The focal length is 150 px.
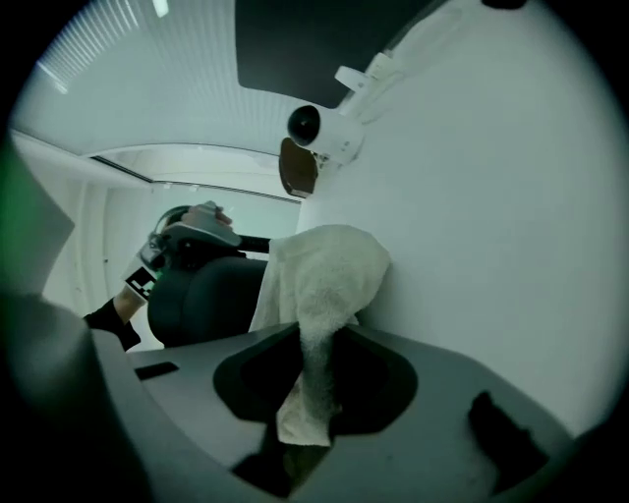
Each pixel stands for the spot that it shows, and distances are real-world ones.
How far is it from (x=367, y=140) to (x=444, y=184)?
147mm

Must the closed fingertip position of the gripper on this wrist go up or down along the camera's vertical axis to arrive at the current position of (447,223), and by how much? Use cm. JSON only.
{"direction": "up", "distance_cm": 7.1}

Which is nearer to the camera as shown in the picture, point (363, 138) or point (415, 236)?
point (415, 236)

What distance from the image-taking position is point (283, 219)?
149.8cm

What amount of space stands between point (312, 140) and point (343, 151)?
49mm

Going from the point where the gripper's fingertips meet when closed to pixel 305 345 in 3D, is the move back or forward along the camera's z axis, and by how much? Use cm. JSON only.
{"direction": "back", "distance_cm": 2.3}

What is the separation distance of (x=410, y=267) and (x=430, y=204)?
48 mm

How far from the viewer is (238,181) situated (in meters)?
1.281

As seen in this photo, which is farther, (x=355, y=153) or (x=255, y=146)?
(x=255, y=146)

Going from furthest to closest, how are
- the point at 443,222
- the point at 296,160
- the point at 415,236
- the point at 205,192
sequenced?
the point at 205,192
the point at 296,160
the point at 415,236
the point at 443,222

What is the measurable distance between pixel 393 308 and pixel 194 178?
1.849 m

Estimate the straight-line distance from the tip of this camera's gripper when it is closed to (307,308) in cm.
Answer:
2.7

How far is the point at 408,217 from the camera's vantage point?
10.6cm

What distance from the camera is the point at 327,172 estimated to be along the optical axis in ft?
1.040

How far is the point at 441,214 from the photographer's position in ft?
0.259

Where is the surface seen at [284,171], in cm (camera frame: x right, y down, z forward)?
(-9.2, -23.2, 38.9)

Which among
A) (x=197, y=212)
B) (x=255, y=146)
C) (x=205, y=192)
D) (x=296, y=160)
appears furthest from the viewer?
(x=205, y=192)

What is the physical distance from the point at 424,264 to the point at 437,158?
0.261 feet

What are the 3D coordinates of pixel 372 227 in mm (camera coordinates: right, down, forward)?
(58, -26, 147)

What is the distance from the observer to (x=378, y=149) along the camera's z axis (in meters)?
0.147

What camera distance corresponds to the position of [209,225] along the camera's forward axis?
160 mm

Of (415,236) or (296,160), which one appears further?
(296,160)

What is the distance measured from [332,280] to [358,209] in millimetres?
121

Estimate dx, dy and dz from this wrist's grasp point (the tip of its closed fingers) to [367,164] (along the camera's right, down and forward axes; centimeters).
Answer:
(7.2, -16.6, 6.2)

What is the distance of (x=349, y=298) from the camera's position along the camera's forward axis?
90 millimetres

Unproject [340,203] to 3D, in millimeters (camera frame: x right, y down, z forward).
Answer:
(38, -78, 229)

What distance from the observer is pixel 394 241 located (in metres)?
0.117
